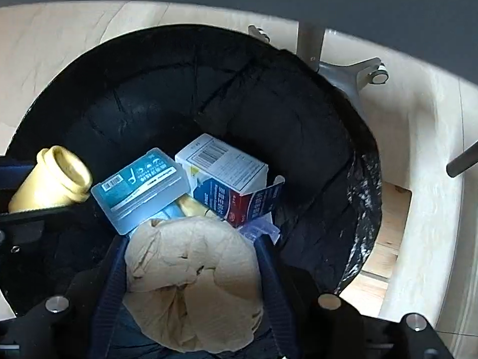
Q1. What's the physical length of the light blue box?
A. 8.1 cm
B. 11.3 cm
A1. A

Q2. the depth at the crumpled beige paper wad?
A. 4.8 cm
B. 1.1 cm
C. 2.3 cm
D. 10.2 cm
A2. D

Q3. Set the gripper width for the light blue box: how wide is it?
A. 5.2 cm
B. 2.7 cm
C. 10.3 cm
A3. A

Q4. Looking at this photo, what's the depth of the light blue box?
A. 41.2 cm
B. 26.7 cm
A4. B

